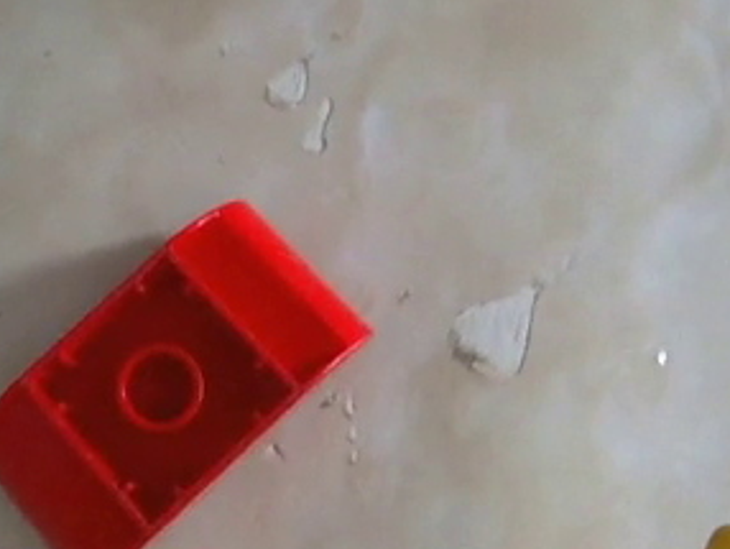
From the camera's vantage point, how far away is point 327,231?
18.0 cm

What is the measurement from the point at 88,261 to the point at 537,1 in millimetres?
95

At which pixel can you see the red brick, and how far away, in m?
[167, 391], 0.153 m

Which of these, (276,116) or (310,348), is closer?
(310,348)

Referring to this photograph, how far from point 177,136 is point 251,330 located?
0.155ft

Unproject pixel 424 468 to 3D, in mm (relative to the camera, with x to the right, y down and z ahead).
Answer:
(9, 32, 173)

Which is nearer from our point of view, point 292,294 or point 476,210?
point 292,294

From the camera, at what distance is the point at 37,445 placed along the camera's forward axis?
0.493 ft

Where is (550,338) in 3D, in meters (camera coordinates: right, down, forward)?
(0.030, 0.010, 0.179)

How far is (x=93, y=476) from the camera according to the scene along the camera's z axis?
0.148 meters

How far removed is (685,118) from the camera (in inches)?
7.37

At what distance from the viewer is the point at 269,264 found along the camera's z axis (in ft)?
0.524

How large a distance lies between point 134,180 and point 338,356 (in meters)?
0.054

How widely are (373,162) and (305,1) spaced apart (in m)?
0.034

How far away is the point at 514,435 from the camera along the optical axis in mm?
175

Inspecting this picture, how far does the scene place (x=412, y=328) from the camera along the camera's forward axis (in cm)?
17.8

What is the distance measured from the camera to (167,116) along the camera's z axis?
0.599 ft
